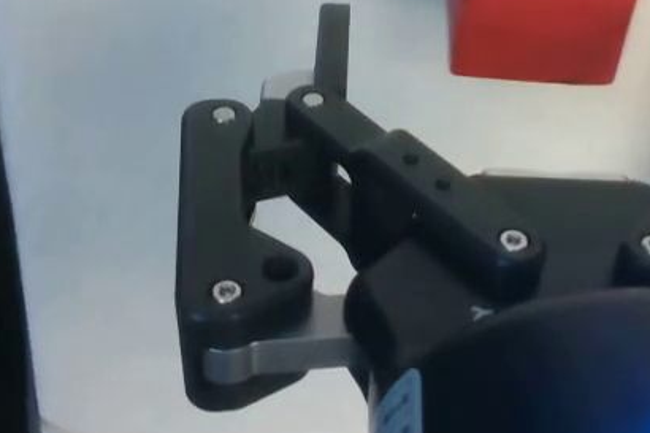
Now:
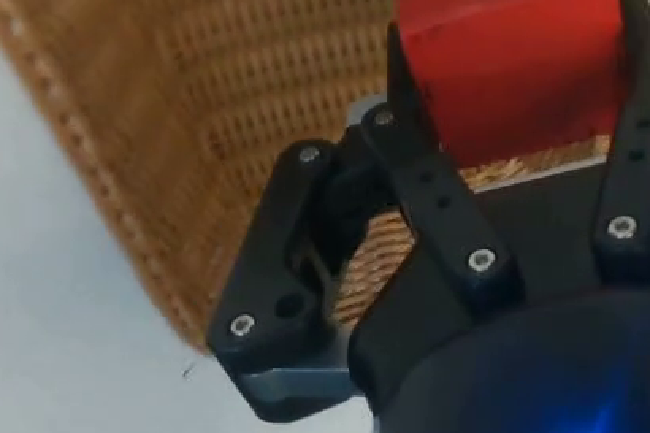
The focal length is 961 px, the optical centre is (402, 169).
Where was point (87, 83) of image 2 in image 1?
out of view
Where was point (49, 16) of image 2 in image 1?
out of view
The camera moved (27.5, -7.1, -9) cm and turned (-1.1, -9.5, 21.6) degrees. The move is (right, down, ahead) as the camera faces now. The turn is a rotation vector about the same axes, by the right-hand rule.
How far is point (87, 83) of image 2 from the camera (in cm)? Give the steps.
In image 1: out of view, so can't triangulate
Depth by eye ~ 33.8 cm
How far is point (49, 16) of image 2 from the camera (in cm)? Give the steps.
In image 1: out of view, so can't triangulate
Depth by eye ~ 31.8 cm
